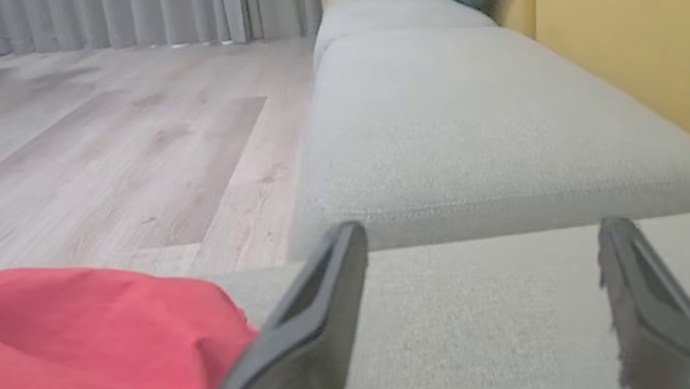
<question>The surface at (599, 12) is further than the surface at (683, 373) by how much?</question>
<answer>about 1.063 m</answer>
